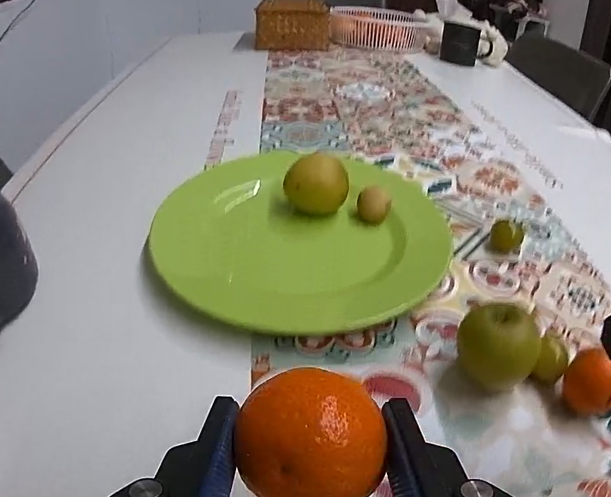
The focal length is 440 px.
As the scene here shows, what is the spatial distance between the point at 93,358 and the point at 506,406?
0.24 m

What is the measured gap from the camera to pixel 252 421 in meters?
0.09

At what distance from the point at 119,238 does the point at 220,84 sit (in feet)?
1.39

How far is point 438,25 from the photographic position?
92.9 centimetres

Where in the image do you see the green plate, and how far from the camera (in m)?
[245,278], 0.289 m

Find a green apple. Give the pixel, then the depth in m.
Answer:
(498, 336), 0.206 m

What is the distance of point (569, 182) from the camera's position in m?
0.45

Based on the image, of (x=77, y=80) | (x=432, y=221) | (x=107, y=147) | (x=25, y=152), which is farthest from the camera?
(x=77, y=80)

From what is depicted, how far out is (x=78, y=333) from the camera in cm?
25.2

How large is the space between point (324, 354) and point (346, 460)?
164 mm

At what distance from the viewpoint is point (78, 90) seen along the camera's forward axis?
144.0 cm

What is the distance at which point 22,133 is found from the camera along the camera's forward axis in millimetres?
1102

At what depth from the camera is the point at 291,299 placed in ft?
0.87

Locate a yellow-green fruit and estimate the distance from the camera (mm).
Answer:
[316, 183], 323 mm

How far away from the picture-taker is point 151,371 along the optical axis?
232 millimetres

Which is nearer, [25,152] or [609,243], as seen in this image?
[609,243]

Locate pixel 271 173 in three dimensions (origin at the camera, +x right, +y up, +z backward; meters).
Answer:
(-0.030, 0.067, -0.387)

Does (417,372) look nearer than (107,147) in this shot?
Yes

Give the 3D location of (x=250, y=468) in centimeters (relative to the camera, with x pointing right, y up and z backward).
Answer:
(-1.3, -4.9, -8.9)

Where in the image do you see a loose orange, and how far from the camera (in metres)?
(594, 381), 0.193 metres

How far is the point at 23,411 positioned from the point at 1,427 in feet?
0.06

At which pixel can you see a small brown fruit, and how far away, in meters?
[374, 204], 0.332 meters
